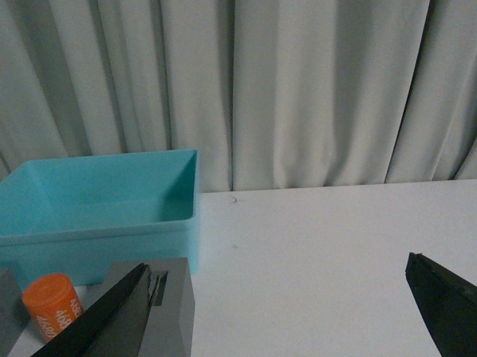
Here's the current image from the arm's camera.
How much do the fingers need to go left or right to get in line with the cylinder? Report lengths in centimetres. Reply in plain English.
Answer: I'd say 19.9 centimetres to the left.
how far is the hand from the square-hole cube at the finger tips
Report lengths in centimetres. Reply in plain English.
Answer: Something like 23.5 centimetres.
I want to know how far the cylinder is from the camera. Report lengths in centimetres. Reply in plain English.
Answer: That's 32.0 centimetres.
